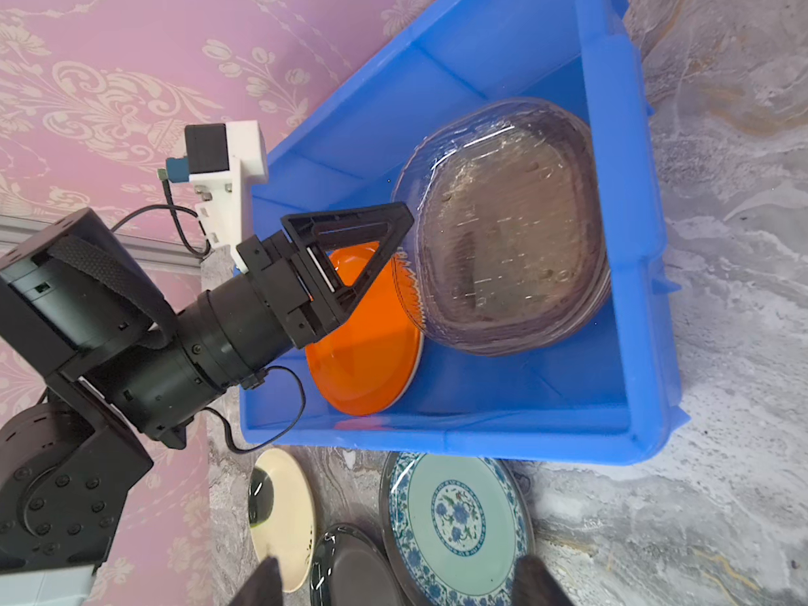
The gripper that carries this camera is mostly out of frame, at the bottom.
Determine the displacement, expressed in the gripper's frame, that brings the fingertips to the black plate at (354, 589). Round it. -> Left: 4 centimeters; down: 32 centimeters; forward: 22 centimeters
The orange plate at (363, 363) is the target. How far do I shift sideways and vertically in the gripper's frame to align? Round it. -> Left: 3 centimeters; down: 12 centimeters
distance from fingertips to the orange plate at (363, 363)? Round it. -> 32 centimeters
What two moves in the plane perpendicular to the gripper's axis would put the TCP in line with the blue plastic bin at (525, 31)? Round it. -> Right: 8 centimeters; up: 12 centimeters
